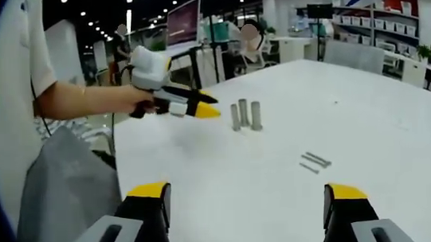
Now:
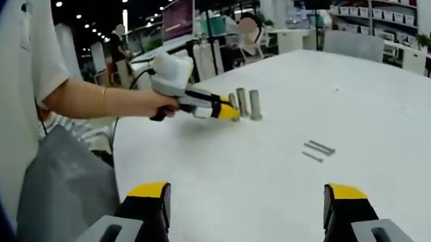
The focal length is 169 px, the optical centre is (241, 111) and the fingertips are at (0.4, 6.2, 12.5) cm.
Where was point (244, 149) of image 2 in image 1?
[244, 158]
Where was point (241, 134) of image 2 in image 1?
[242, 143]
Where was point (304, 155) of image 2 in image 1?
[301, 166]
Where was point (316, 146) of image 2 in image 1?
[313, 157]
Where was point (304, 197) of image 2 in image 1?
[301, 205]
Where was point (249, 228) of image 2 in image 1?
[248, 233]
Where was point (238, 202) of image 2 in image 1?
[237, 208]
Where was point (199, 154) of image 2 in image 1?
[199, 160]
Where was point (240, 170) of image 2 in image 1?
[239, 178]
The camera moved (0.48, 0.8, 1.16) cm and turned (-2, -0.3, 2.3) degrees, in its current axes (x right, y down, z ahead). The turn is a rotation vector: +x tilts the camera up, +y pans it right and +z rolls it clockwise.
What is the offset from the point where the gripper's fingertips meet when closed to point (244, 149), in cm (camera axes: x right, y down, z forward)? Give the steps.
In image 1: (244, 158)
Lens distortion: small
Corrected for the turn = (244, 158) rotated by (2, 0.3, -2.3) degrees = (247, 152)
Shift in x = 247 − 244 = 3 px, too small to triangulate
Depth ≈ 28.9 cm
Right of the camera = (x − centre x) × depth ÷ focal length = (244 − 241) × 28.9 ÷ 169 = 0.5 cm
Down from the camera = (y − centre y) × depth ÷ focal length = (149 − 111) × 28.9 ÷ 169 = 6.5 cm
Offset = (right, down, depth) − fingertips = (0.5, 6.5, 28.9) − (0.4, 6.2, 12.5) = (0.1, 0.3, 16.4) cm
Between the fingers? no
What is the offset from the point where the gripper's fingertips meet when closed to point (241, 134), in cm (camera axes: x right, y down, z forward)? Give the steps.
In image 1: (242, 143)
Lens distortion: small
Corrected for the turn = (242, 143) rotated by (2, 0.3, -2.3) degrees = (244, 137)
Shift in x = 244 − 241 = 3 px, too small to triangulate
Depth ≈ 33.1 cm
Right of the camera = (x − centre x) × depth ÷ focal length = (241 − 241) × 33.1 ÷ 169 = 0.0 cm
Down from the camera = (y − centre y) × depth ÷ focal length = (134 − 111) × 33.1 ÷ 169 = 4.5 cm
Offset = (right, down, depth) − fingertips = (0.0, 4.5, 33.1) − (0.4, 6.2, 12.5) = (-0.4, -1.7, 20.6) cm
Between the fingers? no
